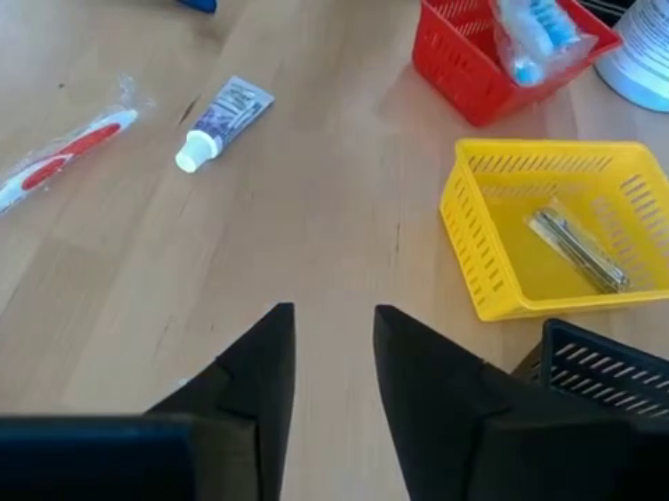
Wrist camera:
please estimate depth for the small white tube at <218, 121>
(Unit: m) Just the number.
0.297
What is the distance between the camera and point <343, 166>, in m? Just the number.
0.330
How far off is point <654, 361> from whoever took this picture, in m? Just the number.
0.252
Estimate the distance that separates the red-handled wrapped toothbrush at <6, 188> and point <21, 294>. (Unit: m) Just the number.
0.065
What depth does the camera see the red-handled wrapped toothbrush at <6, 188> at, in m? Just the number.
0.243
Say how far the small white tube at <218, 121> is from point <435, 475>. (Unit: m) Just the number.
0.272
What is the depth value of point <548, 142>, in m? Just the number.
0.304
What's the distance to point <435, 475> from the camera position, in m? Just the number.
0.074
